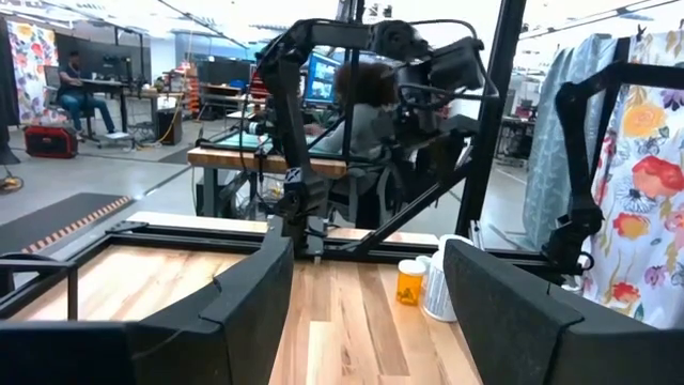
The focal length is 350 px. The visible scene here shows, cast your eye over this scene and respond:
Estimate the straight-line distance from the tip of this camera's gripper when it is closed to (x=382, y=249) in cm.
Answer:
67.7

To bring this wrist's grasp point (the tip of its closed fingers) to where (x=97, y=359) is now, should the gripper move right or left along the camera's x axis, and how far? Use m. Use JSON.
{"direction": "left", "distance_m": 0.035}

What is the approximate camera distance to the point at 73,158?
4080mm

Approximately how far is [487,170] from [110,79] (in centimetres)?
543.1

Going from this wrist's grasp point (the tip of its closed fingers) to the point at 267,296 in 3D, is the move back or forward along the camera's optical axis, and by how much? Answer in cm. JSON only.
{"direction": "back", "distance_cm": 3.1}

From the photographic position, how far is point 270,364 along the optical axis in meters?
0.09

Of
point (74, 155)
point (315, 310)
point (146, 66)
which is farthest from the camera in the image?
point (146, 66)

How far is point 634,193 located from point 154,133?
5432 mm

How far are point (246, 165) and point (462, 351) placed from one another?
140.6 centimetres

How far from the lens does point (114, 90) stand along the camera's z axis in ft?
15.24

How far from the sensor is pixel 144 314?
1.661 feet

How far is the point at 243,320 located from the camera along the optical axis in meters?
0.07

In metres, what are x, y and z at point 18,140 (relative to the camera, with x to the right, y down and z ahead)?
(-4.052, -0.680, 4.267)

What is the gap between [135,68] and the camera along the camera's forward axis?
4.66 metres

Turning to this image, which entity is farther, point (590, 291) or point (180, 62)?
point (180, 62)

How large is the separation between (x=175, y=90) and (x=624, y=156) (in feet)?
16.75

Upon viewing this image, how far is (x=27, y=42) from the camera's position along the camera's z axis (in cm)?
419.4

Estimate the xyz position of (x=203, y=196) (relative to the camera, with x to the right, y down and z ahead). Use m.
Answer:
(-0.758, 0.005, 1.864)

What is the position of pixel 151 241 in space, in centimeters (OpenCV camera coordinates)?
(-39.5, 9.4, 70.5)

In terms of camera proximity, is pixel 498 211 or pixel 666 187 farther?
pixel 498 211

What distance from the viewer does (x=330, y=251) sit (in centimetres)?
73.6

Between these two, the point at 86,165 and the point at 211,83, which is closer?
the point at 86,165

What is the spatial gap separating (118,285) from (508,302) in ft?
2.16

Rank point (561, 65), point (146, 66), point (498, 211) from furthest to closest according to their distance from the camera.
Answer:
point (146, 66) → point (498, 211) → point (561, 65)

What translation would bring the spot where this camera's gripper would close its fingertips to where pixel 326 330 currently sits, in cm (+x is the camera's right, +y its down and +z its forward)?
(-3.6, 18.4, 40.8)

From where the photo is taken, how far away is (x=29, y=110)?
4324 millimetres

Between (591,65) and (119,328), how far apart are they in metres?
3.27
